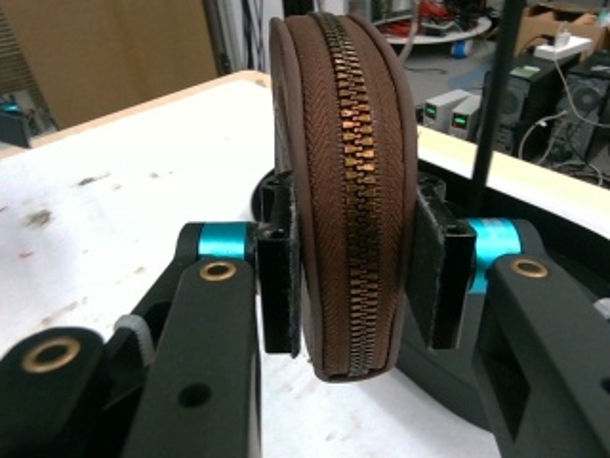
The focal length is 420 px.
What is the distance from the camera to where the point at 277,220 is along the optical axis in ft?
0.293

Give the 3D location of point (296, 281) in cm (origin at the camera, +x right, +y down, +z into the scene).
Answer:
(-0.2, 1.2, 9.2)

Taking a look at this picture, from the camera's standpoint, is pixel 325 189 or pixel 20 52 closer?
pixel 325 189

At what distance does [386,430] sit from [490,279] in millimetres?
162

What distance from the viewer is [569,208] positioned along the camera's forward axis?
1.162 feet

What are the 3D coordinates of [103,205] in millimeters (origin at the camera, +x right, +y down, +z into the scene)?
(-192, -23, 400)

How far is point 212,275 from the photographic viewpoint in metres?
0.075

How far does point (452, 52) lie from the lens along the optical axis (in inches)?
105.92

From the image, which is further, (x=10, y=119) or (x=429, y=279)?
(x=10, y=119)

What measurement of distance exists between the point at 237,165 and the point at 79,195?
16.0 centimetres

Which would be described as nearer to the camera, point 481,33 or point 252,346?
point 252,346

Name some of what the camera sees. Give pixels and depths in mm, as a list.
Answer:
- pouch [340, 191]: 92 mm

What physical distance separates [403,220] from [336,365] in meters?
0.042

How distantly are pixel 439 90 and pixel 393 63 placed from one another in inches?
92.51

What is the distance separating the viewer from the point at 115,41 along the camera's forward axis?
1.612 metres

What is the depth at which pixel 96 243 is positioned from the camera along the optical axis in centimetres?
35.4

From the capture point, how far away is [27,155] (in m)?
0.503

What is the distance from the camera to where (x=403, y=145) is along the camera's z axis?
93 millimetres
